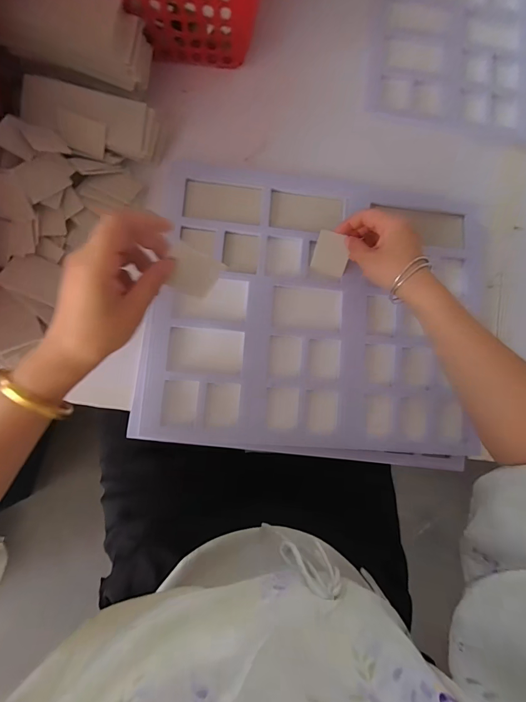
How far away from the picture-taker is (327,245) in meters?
0.449

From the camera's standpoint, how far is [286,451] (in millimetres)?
445

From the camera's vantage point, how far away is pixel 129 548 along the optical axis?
45.3 centimetres

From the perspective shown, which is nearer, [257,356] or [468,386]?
[468,386]

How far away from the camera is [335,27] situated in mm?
525

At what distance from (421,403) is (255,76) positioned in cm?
50.1

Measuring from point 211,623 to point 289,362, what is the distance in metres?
0.276

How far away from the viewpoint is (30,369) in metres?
0.266

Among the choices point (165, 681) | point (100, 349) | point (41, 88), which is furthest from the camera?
point (41, 88)

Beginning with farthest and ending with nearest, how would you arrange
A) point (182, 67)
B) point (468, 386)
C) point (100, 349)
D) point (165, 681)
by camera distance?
point (182, 67)
point (468, 386)
point (100, 349)
point (165, 681)

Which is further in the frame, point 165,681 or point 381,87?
point 381,87

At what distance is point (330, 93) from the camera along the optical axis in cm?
50.9

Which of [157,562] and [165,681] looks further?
[157,562]

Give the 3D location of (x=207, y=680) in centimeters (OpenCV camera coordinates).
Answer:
(-3.3, 19.6, 21.4)

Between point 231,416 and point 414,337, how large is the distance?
0.258 m

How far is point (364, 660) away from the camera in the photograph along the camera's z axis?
0.217 m

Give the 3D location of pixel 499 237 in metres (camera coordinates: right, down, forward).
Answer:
(0.348, -0.166, 0.527)

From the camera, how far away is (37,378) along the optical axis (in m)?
0.269

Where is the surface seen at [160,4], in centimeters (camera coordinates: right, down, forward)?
(-11.4, -38.8, 40.2)

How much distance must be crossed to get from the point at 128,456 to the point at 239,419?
0.168 m

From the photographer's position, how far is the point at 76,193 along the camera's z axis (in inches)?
17.30

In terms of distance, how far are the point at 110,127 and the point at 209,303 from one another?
23.9cm

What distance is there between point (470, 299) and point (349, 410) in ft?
0.734
